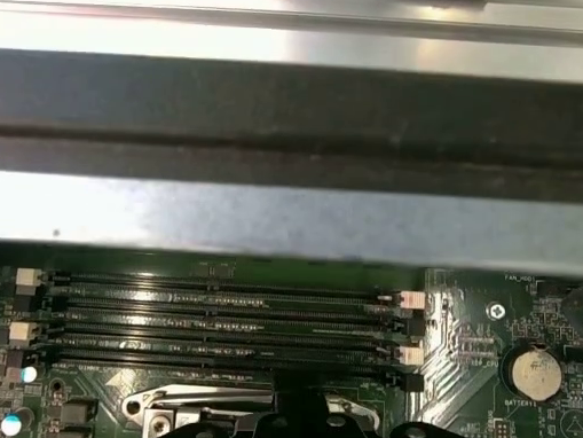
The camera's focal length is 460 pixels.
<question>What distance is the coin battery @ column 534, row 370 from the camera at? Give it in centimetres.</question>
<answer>18.4 centimetres</answer>
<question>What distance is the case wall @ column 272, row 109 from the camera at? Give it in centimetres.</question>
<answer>4.3 centimetres</answer>
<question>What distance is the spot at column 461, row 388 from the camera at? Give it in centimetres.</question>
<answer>18.8 centimetres</answer>
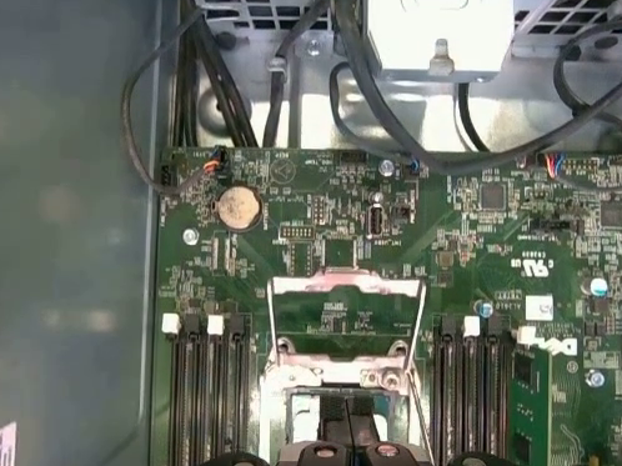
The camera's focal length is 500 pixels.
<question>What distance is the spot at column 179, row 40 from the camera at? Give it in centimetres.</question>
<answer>26.0 centimetres</answer>
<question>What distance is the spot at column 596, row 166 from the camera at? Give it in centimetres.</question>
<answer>23.8 centimetres</answer>
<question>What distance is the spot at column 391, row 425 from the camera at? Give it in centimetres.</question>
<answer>23.1 centimetres</answer>
